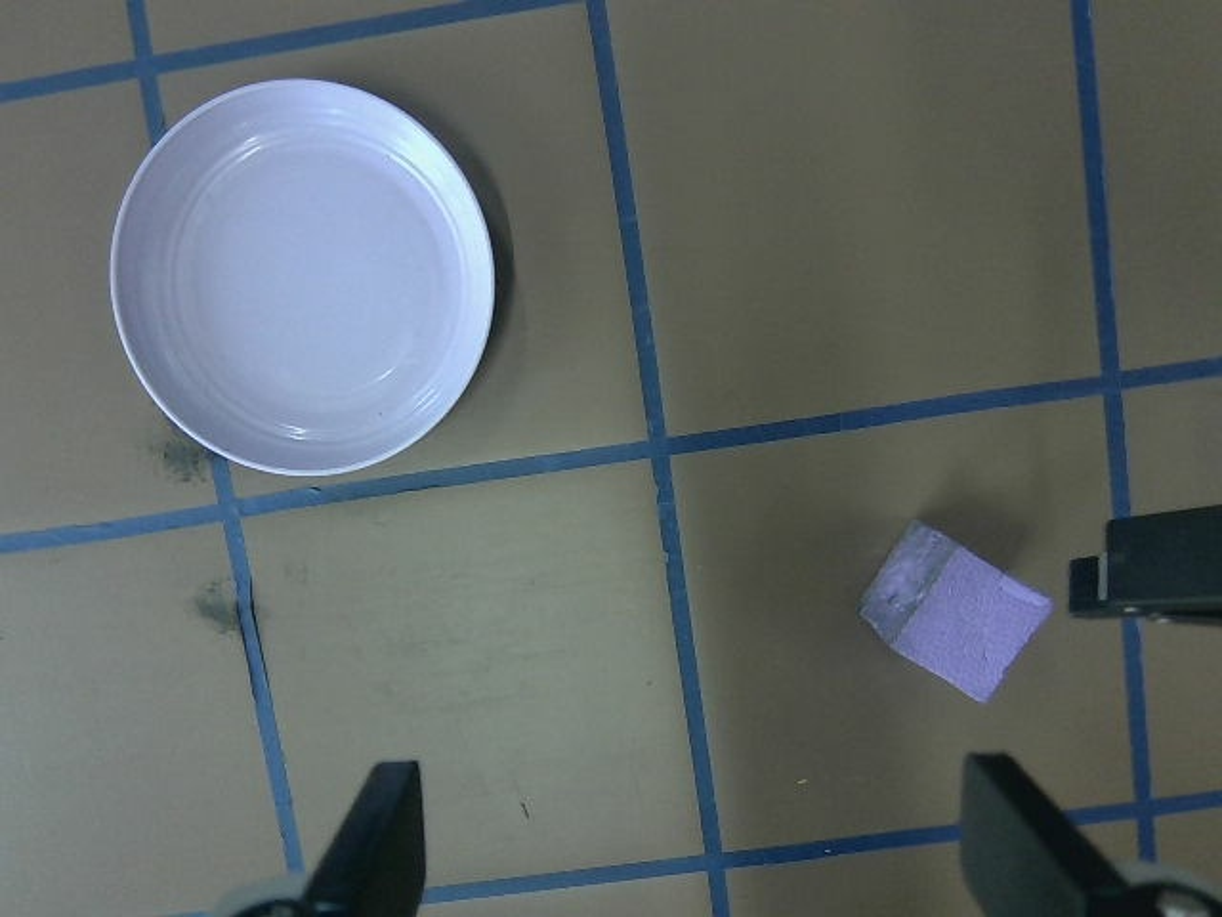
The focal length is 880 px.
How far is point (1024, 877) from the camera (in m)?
0.122
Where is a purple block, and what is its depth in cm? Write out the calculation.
Position in the image: (944, 610)
Edge pixels: (882, 569), (1019, 653)
Size in pixels = sqrt((1019 - 882)^2 + (653 - 569)^2) = 161 px
Physical size ≈ 7.8 cm
Distance = focal length * physical size / size in pixels = 880 * 7.8 / 161 = 42.6 cm
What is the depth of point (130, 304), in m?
0.457
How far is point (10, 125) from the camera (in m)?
0.471
